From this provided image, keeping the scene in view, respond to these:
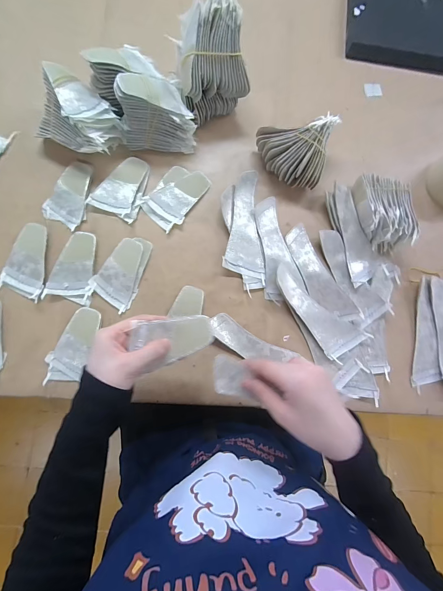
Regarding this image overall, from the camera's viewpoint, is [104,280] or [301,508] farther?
[104,280]

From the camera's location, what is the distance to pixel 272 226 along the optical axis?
0.444m

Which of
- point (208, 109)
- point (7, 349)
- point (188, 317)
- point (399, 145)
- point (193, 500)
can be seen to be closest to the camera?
point (193, 500)

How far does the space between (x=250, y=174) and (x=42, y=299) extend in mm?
350

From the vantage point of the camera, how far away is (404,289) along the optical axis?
45.8 cm

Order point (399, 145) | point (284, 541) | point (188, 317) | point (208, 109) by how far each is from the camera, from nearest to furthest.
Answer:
point (284, 541), point (188, 317), point (208, 109), point (399, 145)

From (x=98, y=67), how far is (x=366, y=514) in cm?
60.3

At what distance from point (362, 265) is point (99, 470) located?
445 mm

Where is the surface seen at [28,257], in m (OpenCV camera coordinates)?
(-0.266, -0.052, 0.395)

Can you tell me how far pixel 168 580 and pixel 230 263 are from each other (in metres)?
0.334

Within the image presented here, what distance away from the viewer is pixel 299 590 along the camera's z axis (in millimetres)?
195

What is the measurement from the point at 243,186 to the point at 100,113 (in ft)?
0.718

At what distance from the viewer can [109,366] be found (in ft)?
0.935

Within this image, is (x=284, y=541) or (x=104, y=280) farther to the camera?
(x=104, y=280)

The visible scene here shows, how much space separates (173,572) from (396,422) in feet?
3.987

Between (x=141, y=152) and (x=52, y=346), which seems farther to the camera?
(x=141, y=152)

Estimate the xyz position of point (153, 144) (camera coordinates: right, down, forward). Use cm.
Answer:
(-10.0, -22.4, 42.7)

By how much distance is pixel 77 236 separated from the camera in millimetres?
409

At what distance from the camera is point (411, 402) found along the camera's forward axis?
43.3 centimetres

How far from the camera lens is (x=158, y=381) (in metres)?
0.404

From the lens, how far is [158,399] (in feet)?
1.320

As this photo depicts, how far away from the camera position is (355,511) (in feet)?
0.981

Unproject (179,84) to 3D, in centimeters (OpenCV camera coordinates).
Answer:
(-6.0, -30.3, 41.2)
